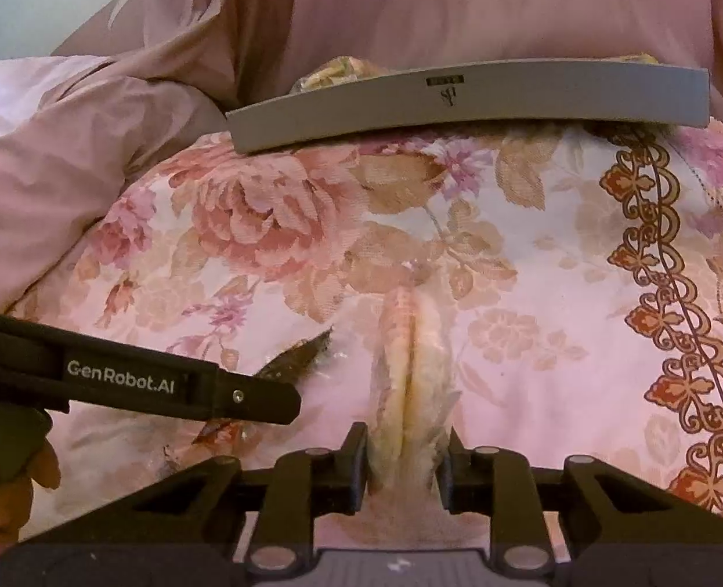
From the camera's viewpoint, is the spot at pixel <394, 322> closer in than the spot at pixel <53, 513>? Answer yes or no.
yes
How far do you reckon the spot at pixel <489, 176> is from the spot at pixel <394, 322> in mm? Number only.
173
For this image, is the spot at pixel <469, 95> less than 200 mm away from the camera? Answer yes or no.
no
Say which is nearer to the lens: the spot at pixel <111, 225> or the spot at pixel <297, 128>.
spot at pixel <297, 128>
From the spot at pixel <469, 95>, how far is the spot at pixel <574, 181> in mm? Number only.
81
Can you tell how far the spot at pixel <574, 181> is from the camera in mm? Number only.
230
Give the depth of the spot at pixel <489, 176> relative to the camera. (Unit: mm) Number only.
248
